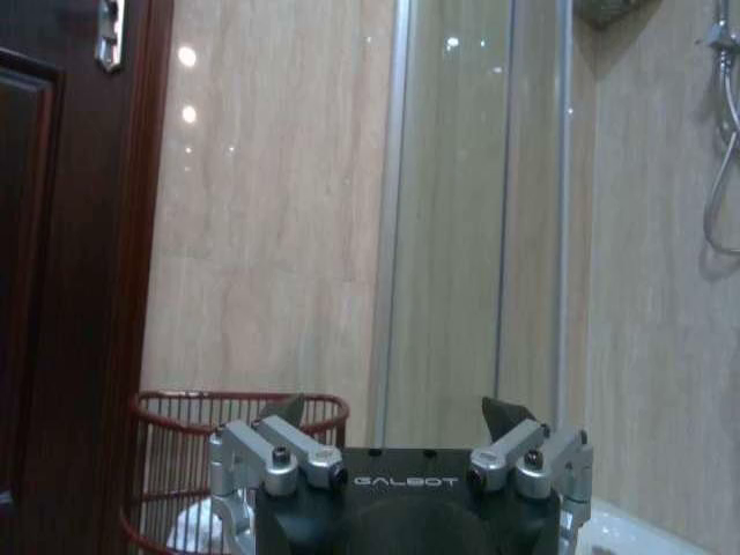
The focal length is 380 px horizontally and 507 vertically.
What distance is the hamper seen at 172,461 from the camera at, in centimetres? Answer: 65.9 centimetres
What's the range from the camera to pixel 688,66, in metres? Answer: 1.179 metres
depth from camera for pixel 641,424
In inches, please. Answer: 46.3 inches
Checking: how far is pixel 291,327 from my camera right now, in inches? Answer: 34.0 inches
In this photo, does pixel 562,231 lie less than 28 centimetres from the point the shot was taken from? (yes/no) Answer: no
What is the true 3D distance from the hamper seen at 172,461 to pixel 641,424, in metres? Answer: 1.298 metres
